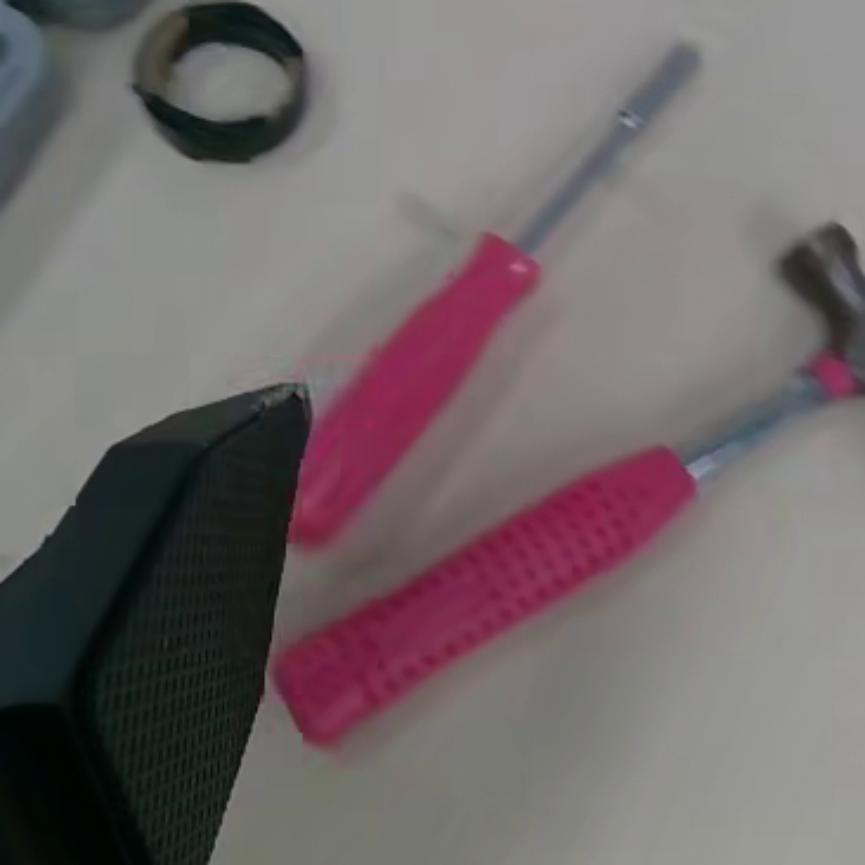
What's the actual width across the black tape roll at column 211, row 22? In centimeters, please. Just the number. 4.3
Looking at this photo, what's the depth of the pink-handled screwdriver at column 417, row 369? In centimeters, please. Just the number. 21.5
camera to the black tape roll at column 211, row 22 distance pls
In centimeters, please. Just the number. 24.5
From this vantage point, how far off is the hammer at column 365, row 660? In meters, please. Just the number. 0.195
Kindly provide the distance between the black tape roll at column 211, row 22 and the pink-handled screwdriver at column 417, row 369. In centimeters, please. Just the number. 11.2
